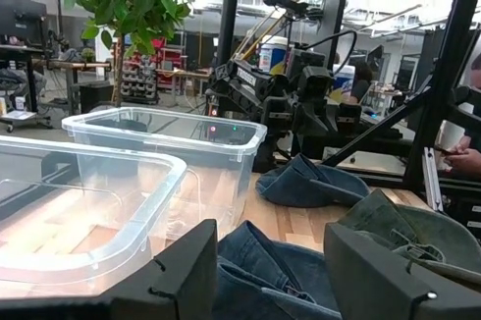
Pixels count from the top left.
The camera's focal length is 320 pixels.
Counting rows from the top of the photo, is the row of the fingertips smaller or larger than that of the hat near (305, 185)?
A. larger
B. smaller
A
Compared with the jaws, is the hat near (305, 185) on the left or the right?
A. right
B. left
A
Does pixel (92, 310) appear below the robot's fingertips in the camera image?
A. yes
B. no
A
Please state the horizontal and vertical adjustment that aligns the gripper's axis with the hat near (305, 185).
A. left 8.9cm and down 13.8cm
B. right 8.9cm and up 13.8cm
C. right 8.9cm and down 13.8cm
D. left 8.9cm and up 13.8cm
C
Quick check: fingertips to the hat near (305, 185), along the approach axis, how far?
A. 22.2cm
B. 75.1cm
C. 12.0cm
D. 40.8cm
D
